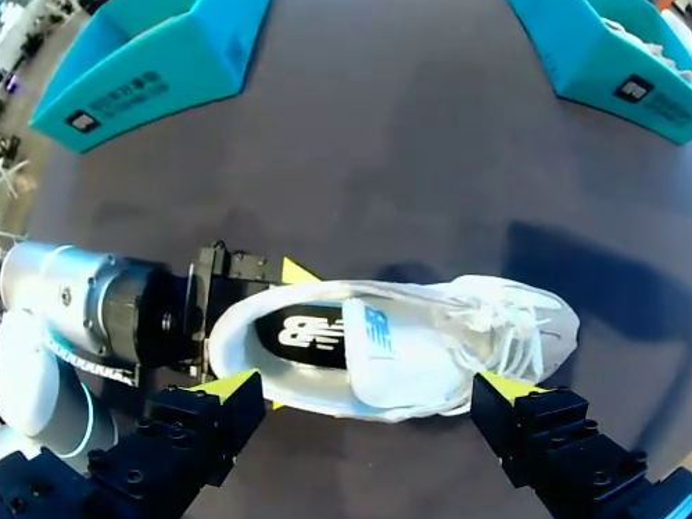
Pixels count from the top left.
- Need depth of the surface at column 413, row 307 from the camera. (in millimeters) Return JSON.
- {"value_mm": 164}
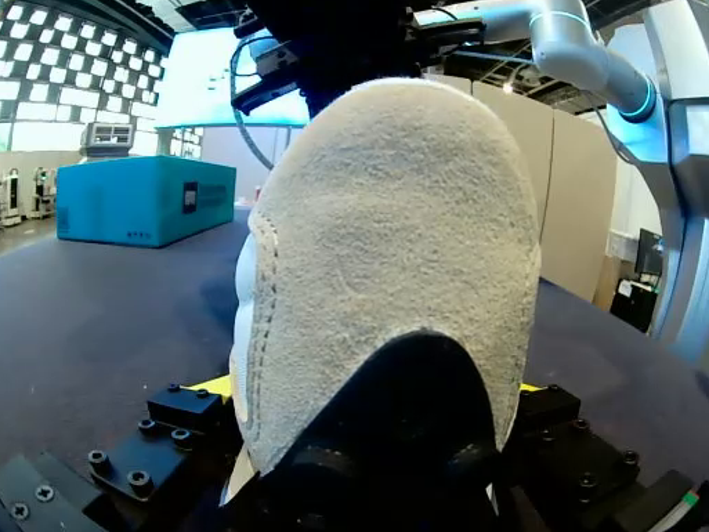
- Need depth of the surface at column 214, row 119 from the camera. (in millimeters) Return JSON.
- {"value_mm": 1328}
